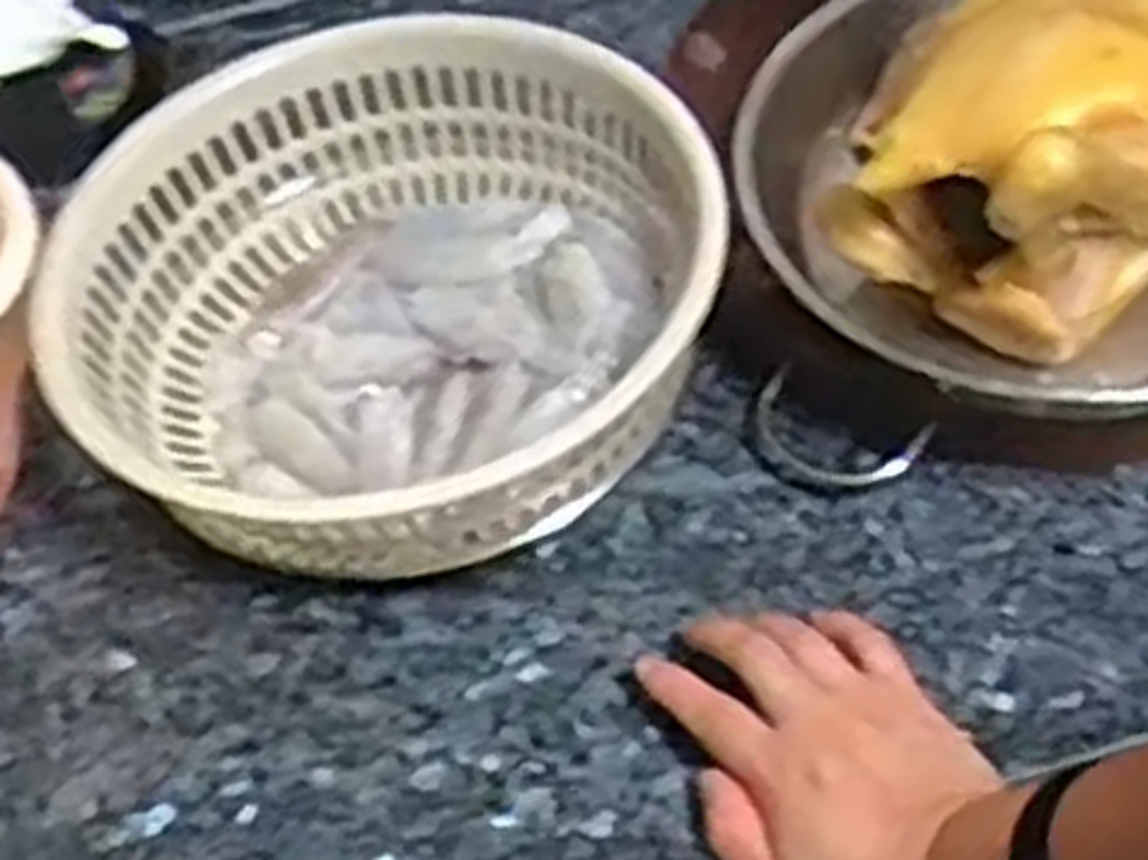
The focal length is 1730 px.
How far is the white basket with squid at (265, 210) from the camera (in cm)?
76.6
